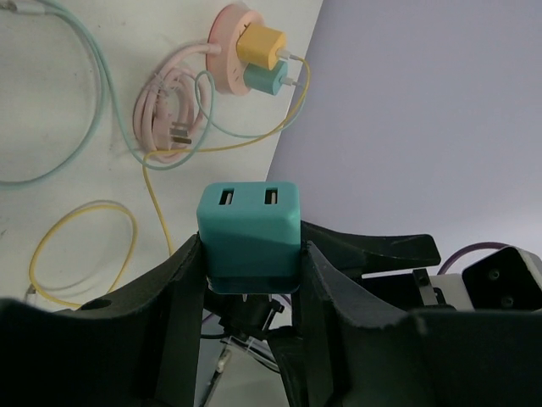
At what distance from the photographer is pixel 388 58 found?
0.706 meters

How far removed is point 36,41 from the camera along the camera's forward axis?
0.212 meters

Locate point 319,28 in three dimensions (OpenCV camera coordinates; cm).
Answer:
(11.3, -40.1, 74.5)

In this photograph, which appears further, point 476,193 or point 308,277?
point 476,193

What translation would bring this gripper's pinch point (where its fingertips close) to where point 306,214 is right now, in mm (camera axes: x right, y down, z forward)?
(96, 3, 658)

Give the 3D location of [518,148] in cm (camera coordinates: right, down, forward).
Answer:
(49.1, -11.2, 64.7)

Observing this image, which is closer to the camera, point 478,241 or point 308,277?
point 308,277

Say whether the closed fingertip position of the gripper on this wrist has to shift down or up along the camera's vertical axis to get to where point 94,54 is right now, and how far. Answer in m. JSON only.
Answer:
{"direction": "up", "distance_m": 0.133}

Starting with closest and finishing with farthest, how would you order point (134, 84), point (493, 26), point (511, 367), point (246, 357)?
point (511, 367) < point (134, 84) < point (493, 26) < point (246, 357)

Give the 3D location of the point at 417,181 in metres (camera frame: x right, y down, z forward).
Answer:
(0.319, -0.052, 0.716)

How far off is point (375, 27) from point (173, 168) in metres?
0.574

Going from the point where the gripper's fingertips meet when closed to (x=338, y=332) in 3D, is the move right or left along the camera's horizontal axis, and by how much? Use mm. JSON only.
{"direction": "right", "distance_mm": 20}

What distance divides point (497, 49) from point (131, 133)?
702 mm

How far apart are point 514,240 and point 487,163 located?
0.167m

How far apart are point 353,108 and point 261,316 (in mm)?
493

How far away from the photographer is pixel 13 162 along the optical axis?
0.225 m

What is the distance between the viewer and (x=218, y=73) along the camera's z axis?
0.387 meters

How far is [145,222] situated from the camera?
39.1cm

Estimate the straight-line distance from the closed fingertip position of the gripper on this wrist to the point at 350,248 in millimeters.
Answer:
67

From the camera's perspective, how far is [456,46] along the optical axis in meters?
0.662

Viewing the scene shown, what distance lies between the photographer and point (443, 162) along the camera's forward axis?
0.695m

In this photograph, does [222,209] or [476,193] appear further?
[476,193]

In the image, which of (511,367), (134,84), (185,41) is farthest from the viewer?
(185,41)

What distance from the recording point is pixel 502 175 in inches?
26.04

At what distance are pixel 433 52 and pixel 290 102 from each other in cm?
31.0

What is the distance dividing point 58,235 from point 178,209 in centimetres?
17.7

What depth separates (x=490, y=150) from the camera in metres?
0.663
